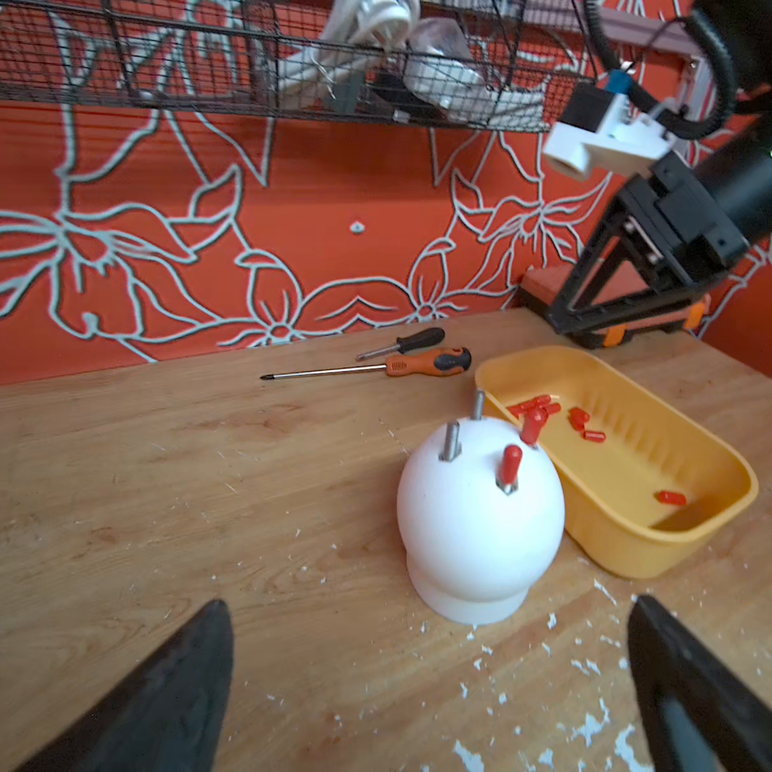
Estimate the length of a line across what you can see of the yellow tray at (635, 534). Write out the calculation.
Real span ≈ 25.4 cm
Edges: (530, 349), (699, 546)
Span in the image = √((699 - 530)² + (546 - 349)²) = 260 px
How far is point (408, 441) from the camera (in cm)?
45.2
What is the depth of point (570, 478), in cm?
33.9
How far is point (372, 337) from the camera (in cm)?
62.3
